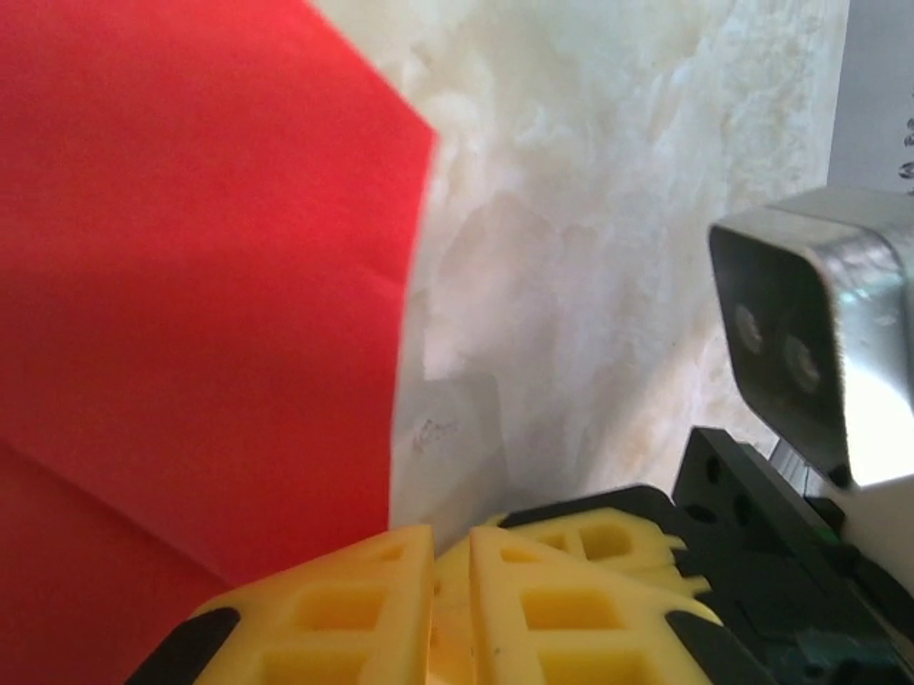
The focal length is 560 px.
in my own camera frame should I move up or down so I'm pointing straight at the paper at (202,286)
A: down
B: up
Answer: B
Should the end effector go left or right so it's aligned with the paper at (202,286)?
A: left
B: right
Answer: A
